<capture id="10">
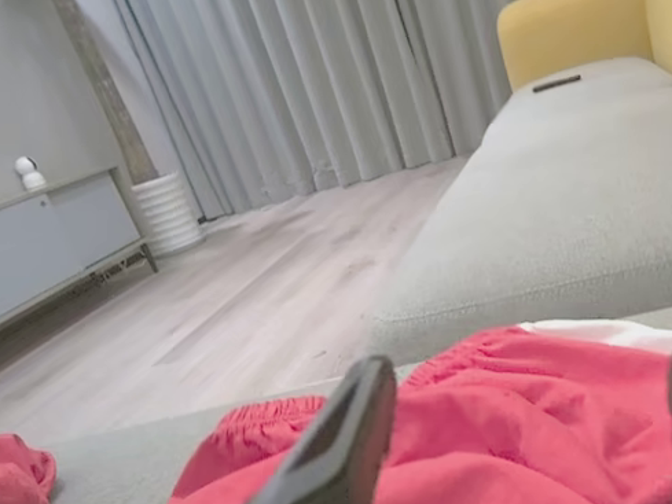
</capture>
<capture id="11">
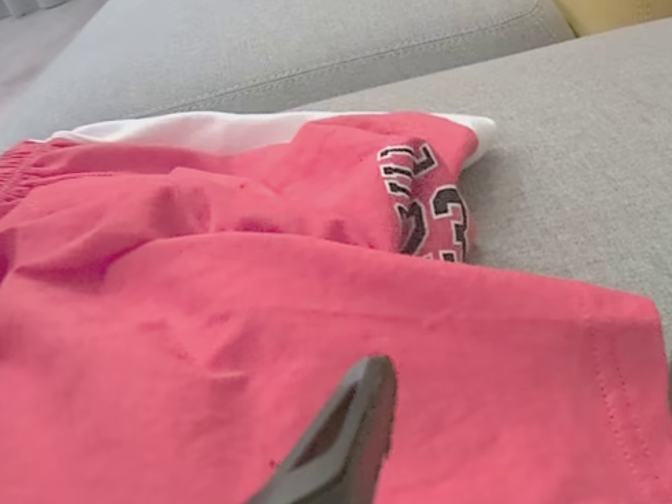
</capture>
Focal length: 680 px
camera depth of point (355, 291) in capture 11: 0.2 m
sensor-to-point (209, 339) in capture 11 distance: 0.2 m
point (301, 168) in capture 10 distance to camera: 4.2 m
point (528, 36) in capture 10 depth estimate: 2.8 m
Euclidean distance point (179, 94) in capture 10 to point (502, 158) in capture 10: 3.4 m
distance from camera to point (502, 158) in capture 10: 1.2 m
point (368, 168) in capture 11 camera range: 0.2 m
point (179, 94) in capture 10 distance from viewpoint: 4.3 m
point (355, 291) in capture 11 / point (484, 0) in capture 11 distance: 0.6 m
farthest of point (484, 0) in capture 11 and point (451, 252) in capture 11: point (484, 0) in capture 11
